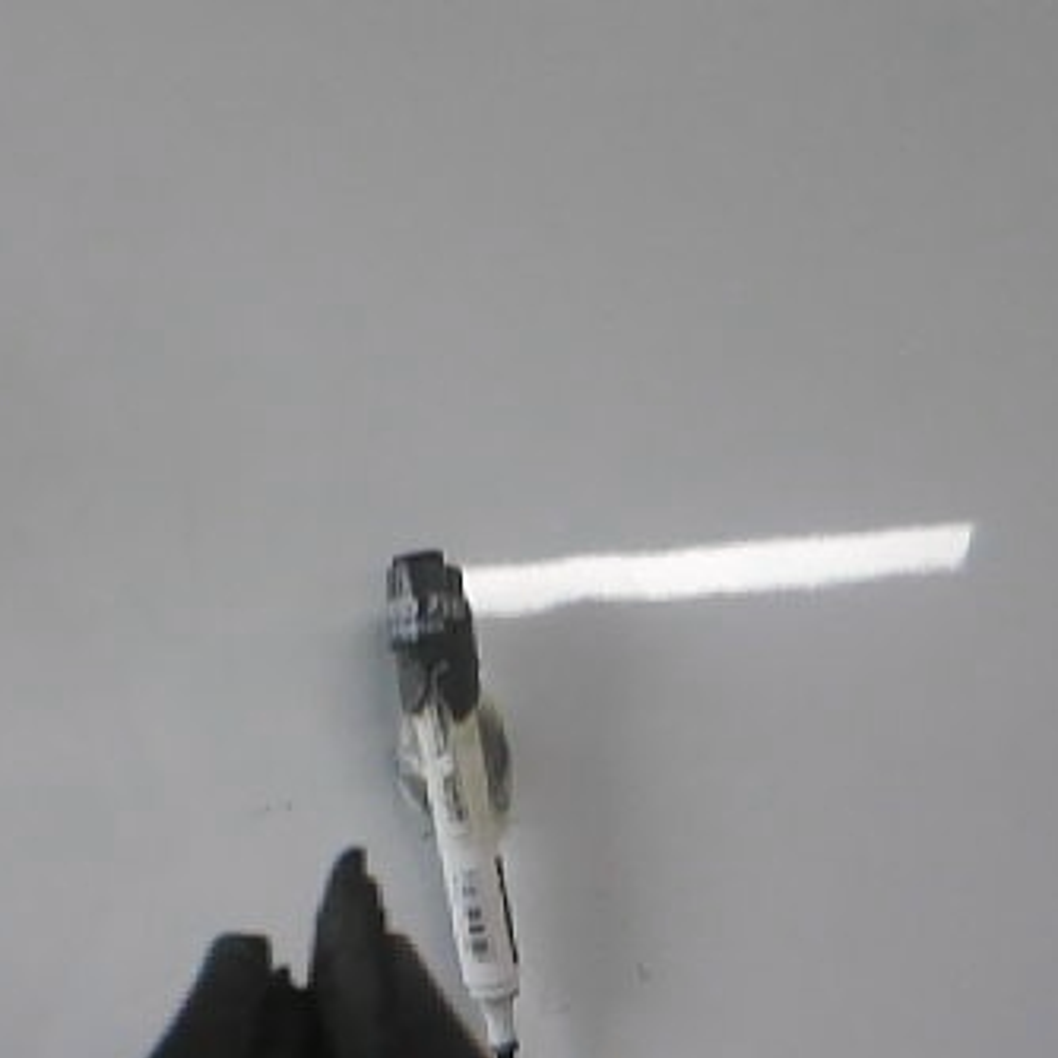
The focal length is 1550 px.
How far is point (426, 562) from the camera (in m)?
0.392
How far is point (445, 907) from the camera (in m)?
0.414
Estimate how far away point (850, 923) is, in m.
0.408
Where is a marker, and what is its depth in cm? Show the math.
Pixel: (448, 720)
Edge pixels: (405, 554), (516, 997)
Span in pixels = √((516 - 405)² + (997 - 554)²) = 457 px
Actual span ≈ 11.6 cm
Distance = focal length × actual span / span in pixels = 1550 × 11.6 / 457 = 39.3 cm
